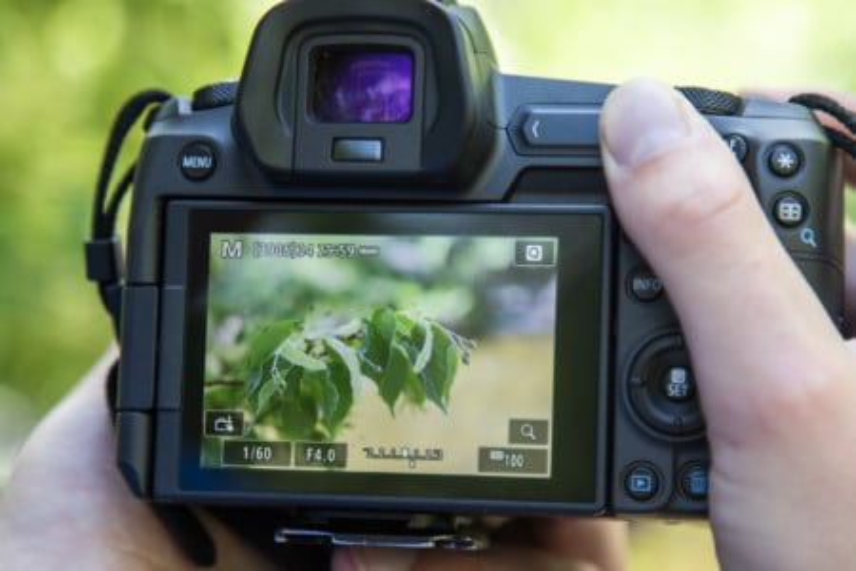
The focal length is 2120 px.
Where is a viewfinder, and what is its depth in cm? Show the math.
Pixel: (362, 86)
Edges: (311, 86), (411, 86)
Size in the image = 411 - 311 = 100 px
True size ~ 1.9 cm
Distance from the camera = focal length * true size / size in the image = 2120 * 1.9 / 100 = 40.3 cm
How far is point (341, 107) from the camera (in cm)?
40.7
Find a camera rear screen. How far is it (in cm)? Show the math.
Pixel: (390, 351)
Edges: (162, 347), (603, 362)
Size in the image = sqrt((603 - 162)**2 + (362 - 347)**2) = 441 px
True size ~ 8.4 cm
Distance from the camera = focal length * true size / size in the image = 2120 * 8.4 / 441 = 40.4 cm
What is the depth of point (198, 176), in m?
0.410
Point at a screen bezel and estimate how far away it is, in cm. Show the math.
Pixel: (408, 488)
Edges: (172, 347), (605, 366)
Size in the image = sqrt((605 - 172)**2 + (366 - 347)**2) = 433 px
True size ~ 8.2 cm
Distance from the camera = focal length * true size / size in the image = 2120 * 8.2 / 433 = 40.1 cm
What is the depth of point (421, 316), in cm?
40.0
